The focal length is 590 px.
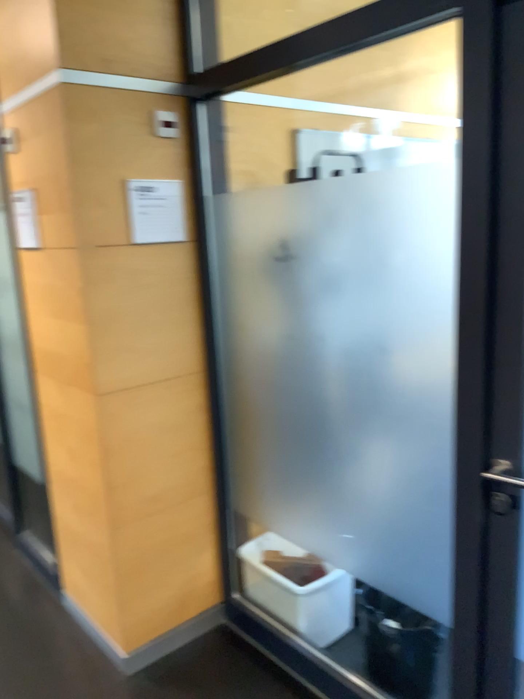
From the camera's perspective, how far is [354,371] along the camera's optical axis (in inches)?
68.6

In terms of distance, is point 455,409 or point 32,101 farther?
point 32,101

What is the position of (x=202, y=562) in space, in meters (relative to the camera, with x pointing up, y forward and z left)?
(-0.89, 2.37, 0.24)

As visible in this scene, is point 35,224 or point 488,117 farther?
point 35,224

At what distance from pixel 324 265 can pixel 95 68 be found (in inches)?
37.7

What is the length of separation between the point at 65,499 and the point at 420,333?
1705mm

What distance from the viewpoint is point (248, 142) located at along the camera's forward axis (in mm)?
2240

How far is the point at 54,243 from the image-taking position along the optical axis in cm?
219

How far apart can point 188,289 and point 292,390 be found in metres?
0.55

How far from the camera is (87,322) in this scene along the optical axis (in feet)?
6.52

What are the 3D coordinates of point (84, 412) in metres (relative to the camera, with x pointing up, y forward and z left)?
(-0.27, 2.20, 0.66)

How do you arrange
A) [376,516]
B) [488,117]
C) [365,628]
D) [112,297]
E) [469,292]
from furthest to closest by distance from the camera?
[365,628], [112,297], [376,516], [469,292], [488,117]

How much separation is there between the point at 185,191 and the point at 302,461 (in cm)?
104

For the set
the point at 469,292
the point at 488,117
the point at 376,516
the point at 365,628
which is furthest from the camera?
the point at 365,628

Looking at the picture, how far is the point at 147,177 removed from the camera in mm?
2006

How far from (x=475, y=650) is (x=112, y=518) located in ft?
4.10

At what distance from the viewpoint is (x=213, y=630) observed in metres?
2.43

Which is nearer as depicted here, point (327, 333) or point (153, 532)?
point (327, 333)

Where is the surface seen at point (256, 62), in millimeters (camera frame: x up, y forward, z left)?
(850, 1785, 13)

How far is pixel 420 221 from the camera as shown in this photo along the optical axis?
4.85 ft

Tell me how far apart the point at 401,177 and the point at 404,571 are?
1.11 meters

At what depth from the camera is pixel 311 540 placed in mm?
2037

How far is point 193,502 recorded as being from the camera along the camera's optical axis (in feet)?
7.55
